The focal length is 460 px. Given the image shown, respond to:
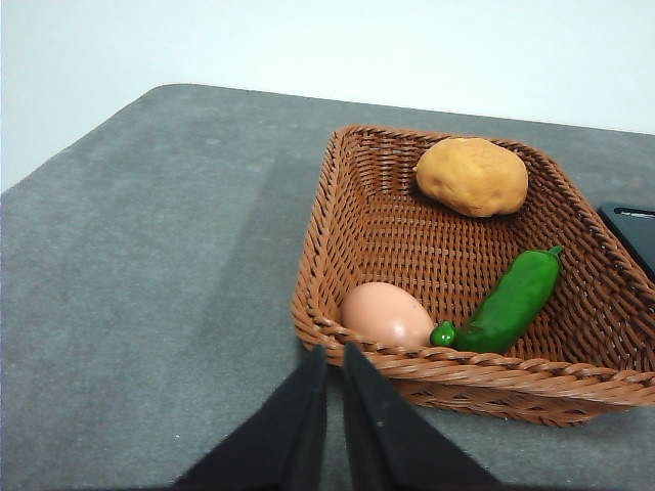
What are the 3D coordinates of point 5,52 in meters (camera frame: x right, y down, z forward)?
(-0.475, -0.280, 0.668)

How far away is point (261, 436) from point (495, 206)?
344 mm

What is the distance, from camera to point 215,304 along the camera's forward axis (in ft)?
0.99

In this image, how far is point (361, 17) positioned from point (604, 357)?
0.55 metres

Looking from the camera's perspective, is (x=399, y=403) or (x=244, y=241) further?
(x=244, y=241)

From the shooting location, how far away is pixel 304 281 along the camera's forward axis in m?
0.24

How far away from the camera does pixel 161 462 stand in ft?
0.69

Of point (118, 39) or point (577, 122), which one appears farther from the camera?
point (577, 122)

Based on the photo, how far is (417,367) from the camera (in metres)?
0.20

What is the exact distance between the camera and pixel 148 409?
9.19 inches

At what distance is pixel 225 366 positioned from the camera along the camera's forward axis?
26.0 centimetres

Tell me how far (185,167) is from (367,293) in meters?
0.29

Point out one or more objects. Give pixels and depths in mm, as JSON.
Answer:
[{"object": "green pepper", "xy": [507, 301], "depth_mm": 275}, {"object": "wicker basket", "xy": [338, 235], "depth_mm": 301}, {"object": "orange-yellow fruit", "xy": [471, 177], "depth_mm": 371}]

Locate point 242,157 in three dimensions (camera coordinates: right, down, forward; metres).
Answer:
(-0.100, -0.096, 0.499)

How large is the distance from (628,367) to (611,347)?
0.02m

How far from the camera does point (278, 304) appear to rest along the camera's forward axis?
12.13 inches

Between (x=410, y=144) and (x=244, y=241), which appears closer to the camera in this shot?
(x=244, y=241)

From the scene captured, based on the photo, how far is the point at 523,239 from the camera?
37.5 centimetres
